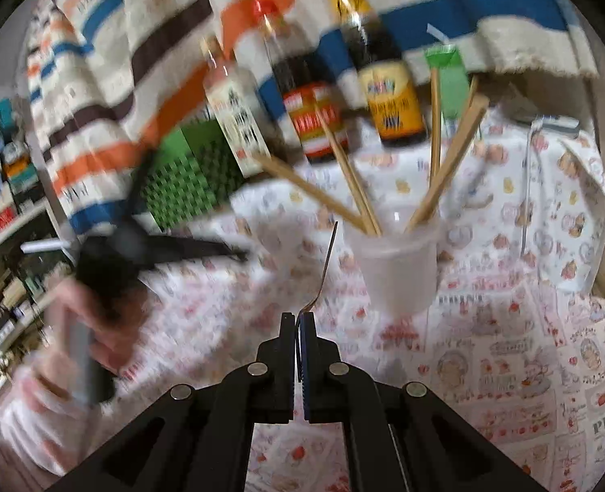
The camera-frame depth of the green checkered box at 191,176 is 31.9 centimetres.
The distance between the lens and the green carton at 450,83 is 18.4 centimetres.
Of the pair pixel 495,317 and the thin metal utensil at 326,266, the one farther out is the thin metal utensil at 326,266.
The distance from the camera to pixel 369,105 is 24.7 centimetres.
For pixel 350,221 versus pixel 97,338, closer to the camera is pixel 97,338.
